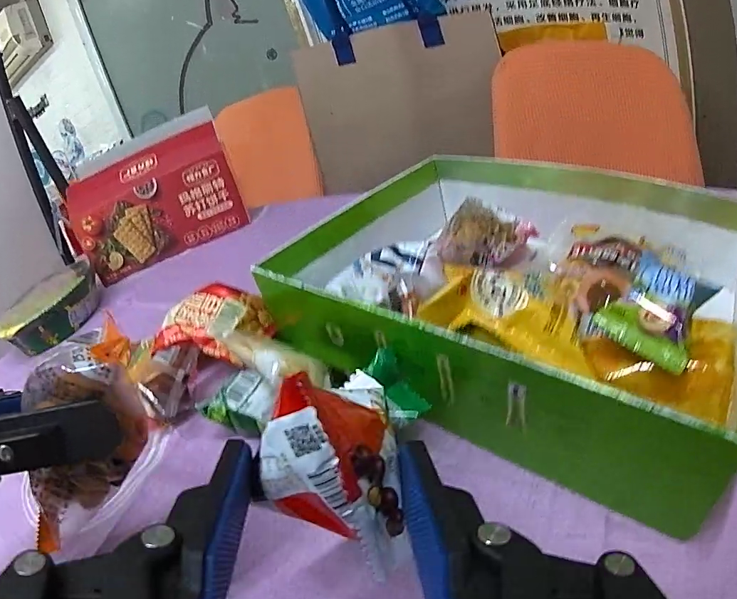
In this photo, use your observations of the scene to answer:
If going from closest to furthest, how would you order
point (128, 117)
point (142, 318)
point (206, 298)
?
point (206, 298) < point (142, 318) < point (128, 117)

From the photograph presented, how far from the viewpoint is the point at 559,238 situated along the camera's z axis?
0.964 ft

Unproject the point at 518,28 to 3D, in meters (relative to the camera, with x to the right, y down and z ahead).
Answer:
(0.355, -0.622, 0.821)

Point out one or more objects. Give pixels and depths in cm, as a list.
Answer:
- round tin (46, 314): 39.3 cm

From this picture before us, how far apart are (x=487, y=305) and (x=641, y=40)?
97.9cm

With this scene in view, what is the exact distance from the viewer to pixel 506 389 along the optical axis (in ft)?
0.529

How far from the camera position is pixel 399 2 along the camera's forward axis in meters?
0.762

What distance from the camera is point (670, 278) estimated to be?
0.161m

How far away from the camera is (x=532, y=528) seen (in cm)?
15.6

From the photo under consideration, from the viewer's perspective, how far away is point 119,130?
4.681 ft

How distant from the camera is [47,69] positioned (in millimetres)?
1326

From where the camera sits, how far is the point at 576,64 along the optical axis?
581 mm

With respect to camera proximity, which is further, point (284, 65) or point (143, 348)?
point (284, 65)

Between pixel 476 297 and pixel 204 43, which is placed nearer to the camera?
pixel 476 297

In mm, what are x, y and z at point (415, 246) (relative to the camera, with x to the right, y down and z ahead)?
(31, -35, 286)

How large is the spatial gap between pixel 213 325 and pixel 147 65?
55.54 inches

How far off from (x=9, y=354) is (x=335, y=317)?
0.516 m

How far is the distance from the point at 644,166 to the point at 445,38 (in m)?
0.411
